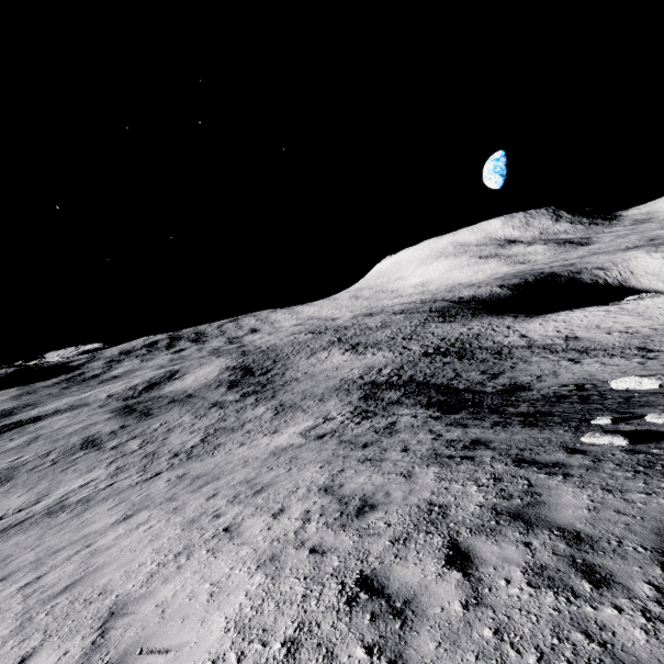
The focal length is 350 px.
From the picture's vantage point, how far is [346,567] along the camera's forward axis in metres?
4.24

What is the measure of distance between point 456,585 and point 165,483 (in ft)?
47.2

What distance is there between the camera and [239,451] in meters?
17.5

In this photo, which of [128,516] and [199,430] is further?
[199,430]

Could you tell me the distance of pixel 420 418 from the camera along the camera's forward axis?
1541 centimetres

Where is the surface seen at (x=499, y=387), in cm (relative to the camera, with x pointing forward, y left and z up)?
(2188, -1037, -356)

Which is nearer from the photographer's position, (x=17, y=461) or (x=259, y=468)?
(x=259, y=468)

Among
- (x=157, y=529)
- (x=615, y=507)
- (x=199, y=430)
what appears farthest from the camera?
(x=199, y=430)

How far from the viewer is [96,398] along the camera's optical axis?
62792 millimetres

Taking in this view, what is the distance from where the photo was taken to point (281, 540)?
5605mm

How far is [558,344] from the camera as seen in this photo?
34451mm

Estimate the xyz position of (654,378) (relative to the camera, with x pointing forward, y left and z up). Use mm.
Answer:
(13223, -11956, -1765)

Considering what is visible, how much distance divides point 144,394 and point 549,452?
64543 millimetres

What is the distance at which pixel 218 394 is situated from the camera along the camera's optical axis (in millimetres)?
44600

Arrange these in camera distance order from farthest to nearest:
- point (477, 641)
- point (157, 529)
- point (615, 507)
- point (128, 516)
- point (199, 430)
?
1. point (199, 430)
2. point (128, 516)
3. point (157, 529)
4. point (615, 507)
5. point (477, 641)

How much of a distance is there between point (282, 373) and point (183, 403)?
46.2 ft

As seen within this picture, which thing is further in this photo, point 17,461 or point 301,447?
point 17,461

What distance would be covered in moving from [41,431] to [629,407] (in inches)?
2158

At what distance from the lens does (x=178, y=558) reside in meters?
6.19

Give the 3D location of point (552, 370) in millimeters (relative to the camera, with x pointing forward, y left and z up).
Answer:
(25212, -15653, -2835)

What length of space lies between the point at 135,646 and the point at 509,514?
484cm

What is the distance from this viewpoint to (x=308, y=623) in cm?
341

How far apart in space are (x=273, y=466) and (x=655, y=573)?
34.3 ft
